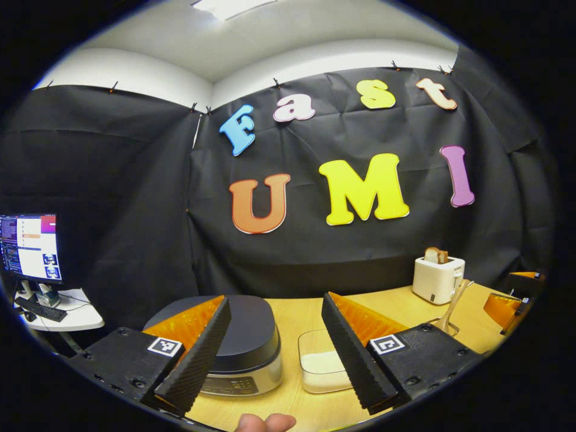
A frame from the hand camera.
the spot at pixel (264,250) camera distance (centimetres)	79.2
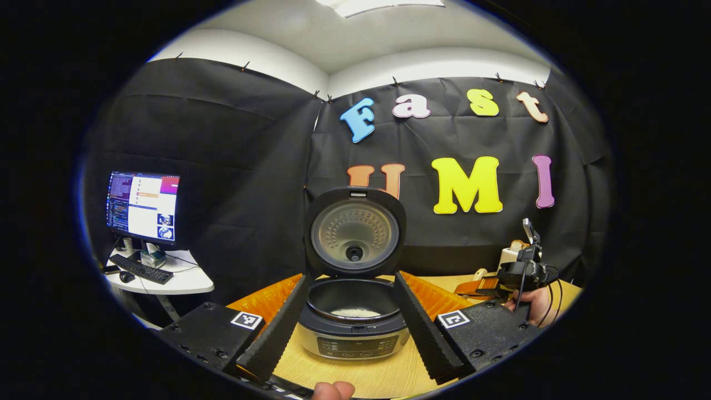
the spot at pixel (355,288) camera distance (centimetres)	36.8
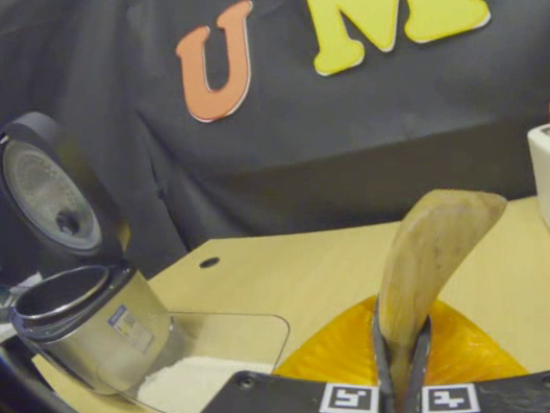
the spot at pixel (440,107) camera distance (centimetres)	48.7
